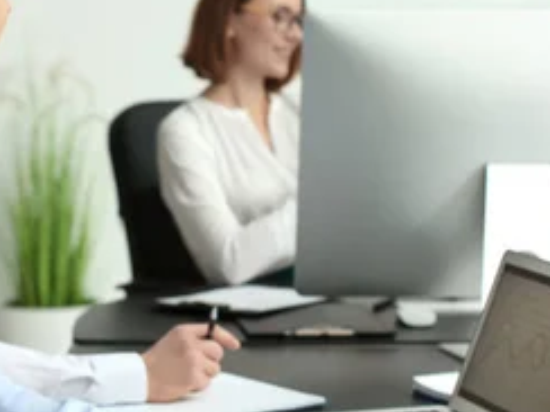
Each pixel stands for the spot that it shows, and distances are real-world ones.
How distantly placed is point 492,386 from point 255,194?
1.74m

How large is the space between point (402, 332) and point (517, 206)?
32 cm

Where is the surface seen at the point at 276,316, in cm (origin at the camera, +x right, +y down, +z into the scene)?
(0, 18, 246)

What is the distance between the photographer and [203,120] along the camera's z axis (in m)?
3.36

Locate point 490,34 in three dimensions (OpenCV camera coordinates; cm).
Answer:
(30, -24, 213)

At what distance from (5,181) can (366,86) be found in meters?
2.84

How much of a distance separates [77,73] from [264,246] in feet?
6.48

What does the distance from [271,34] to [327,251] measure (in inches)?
52.6

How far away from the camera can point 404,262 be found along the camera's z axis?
2.20 metres

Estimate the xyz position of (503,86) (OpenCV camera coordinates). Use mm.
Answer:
(323, -170, 2143)

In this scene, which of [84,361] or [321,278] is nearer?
[84,361]

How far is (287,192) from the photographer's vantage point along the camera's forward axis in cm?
344

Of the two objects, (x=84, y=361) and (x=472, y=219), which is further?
(x=472, y=219)

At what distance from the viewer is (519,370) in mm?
1626

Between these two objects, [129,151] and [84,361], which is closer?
[84,361]

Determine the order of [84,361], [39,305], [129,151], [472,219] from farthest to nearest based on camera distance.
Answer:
[39,305]
[129,151]
[472,219]
[84,361]

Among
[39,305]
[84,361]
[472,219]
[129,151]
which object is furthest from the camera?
[39,305]

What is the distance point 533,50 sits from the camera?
2124 mm

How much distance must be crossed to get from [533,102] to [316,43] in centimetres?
32

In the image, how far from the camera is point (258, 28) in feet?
11.3

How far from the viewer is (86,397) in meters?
1.83

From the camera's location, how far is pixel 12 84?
15.7ft

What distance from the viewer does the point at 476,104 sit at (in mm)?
2146
